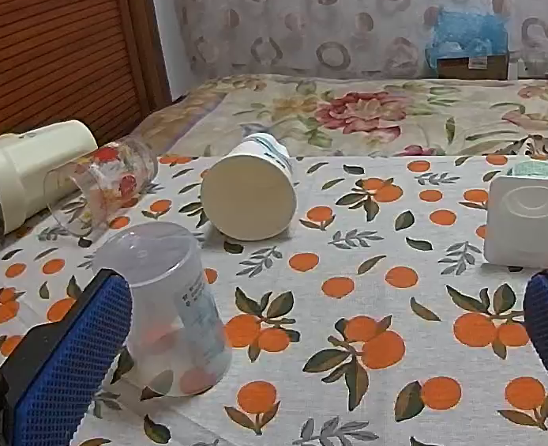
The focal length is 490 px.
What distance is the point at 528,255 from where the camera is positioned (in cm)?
28.5

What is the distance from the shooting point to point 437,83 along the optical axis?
1.400m

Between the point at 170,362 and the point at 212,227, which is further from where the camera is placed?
the point at 212,227

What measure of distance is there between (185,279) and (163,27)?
93.45 inches

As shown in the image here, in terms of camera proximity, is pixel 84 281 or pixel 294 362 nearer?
pixel 294 362

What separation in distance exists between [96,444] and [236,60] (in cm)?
230.6

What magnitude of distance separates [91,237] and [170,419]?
221mm

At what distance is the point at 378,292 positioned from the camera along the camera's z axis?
303 mm

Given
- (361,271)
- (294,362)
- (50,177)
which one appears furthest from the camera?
(50,177)

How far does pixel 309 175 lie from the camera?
0.448m

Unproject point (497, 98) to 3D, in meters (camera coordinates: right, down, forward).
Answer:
(0.627, -0.338, 1.236)

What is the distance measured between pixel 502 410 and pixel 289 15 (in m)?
2.199

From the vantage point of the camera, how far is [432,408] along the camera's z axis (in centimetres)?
22.2

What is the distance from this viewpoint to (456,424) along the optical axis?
0.690 ft

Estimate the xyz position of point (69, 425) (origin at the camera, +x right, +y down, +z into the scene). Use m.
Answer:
(-0.041, 0.041, 0.085)

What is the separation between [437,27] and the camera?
194.0 centimetres

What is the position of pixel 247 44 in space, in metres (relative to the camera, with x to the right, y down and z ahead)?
(-0.141, -0.868, 2.283)

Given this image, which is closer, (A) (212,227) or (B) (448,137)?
(A) (212,227)

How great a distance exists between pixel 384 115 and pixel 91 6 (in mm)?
877

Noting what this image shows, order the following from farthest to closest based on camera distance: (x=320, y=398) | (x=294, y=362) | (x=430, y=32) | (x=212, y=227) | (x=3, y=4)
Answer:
(x=430, y=32) → (x=3, y=4) → (x=212, y=227) → (x=294, y=362) → (x=320, y=398)

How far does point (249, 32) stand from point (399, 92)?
1.133 metres

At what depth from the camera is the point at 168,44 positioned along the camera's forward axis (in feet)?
7.770

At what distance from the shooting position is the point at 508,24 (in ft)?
5.958
